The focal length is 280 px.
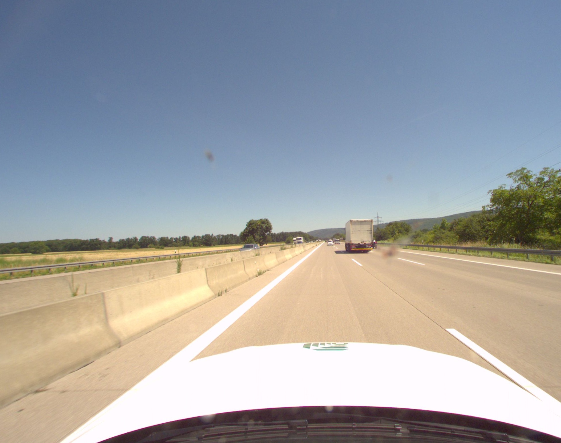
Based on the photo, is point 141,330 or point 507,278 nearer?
point 141,330

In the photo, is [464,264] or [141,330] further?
[464,264]

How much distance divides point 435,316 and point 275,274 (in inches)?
346

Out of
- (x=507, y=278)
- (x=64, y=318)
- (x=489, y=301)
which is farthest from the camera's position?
(x=507, y=278)

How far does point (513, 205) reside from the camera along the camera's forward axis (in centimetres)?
2735

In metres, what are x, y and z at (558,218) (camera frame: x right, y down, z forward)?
(25.68, -0.34, 22.15)

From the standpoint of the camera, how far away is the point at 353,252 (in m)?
29.3

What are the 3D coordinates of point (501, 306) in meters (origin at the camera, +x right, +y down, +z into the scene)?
(4.87, 1.84, 5.37)

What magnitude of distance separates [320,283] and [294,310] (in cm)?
372

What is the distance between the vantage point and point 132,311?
5.06m

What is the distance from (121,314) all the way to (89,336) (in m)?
0.69

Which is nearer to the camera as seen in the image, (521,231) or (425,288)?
(425,288)

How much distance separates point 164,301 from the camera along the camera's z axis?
5949mm

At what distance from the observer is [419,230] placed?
211ft

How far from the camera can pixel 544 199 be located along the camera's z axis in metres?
25.0

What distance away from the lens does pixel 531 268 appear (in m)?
11.7

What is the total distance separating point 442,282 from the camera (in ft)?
28.8

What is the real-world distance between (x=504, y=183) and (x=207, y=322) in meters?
37.4

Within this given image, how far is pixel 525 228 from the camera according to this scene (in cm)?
2567

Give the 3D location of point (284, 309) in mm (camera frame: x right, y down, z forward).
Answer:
(122, 1938, 6155)

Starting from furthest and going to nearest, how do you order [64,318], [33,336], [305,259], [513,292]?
1. [305,259]
2. [513,292]
3. [64,318]
4. [33,336]

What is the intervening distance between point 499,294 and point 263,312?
609cm

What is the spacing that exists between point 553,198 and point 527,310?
85.0 ft
